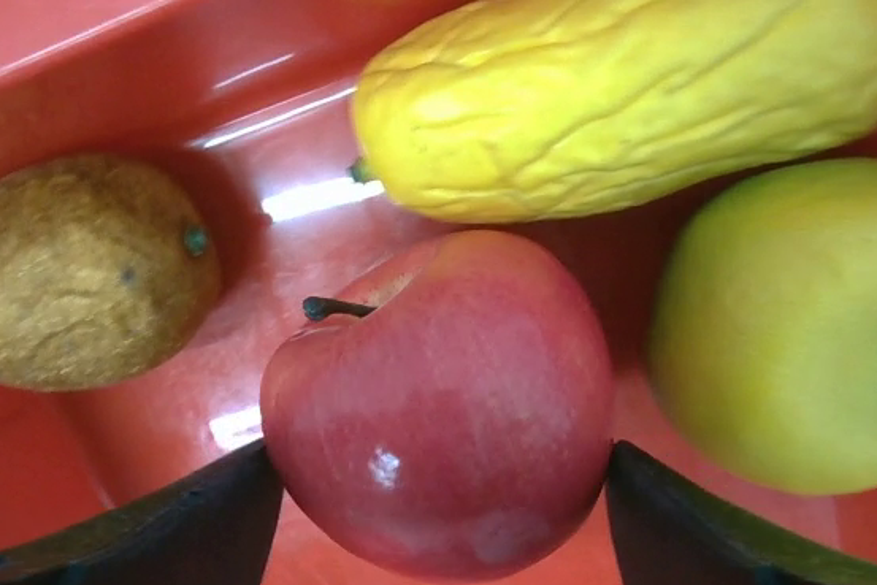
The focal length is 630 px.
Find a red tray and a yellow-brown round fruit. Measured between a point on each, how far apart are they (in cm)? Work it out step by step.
Red tray: at (222, 91), depth ~ 14.4 cm
Yellow-brown round fruit: at (81, 276), depth ~ 14.0 cm
Offset across the image ~ 5.3 cm
Depth offset = 14.4 - 14.0 = 0.4 cm
Distance = sqrt(offset across the image**2 + depth offset**2) = sqrt(5.3**2 + 0.4**2) = 5.3 cm
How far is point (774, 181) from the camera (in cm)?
12.6
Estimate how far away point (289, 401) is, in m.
0.116
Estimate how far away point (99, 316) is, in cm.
14.4
